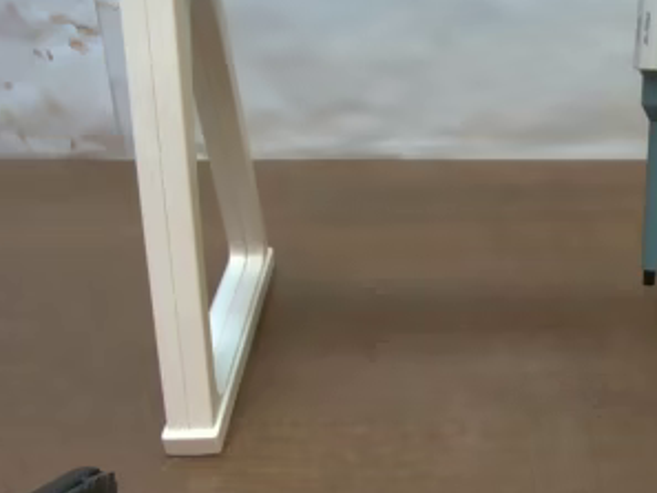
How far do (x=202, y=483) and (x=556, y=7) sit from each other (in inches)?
17.44

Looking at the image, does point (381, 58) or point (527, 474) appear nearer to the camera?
point (527, 474)

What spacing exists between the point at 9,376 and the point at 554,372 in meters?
0.287

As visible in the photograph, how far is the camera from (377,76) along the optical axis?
1.982 feet

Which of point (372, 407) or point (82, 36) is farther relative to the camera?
point (82, 36)

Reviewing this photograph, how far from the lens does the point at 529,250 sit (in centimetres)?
48.8

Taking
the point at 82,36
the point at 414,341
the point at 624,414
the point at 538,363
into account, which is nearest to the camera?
the point at 624,414

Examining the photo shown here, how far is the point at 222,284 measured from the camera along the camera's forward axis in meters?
0.445

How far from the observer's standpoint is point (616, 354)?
0.387 m

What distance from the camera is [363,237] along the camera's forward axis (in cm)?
51.8

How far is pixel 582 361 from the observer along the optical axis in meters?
0.384

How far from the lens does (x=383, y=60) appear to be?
23.53 inches

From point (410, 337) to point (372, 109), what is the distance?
0.263 meters

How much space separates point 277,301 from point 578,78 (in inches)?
12.70

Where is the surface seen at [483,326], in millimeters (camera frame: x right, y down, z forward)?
(92, 47, 420)

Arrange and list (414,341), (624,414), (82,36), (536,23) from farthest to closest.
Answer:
(82,36)
(536,23)
(414,341)
(624,414)

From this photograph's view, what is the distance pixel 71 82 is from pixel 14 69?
44mm

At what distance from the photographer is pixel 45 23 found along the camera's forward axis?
2.014 ft

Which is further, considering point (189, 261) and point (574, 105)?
point (574, 105)

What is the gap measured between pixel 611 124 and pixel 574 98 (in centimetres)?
4.2

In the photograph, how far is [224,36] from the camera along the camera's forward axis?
14.71 inches

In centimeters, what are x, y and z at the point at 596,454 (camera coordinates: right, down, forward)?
(12.6, 9.8, 32.5)

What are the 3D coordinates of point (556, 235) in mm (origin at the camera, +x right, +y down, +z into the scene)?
(164, -8, 503)
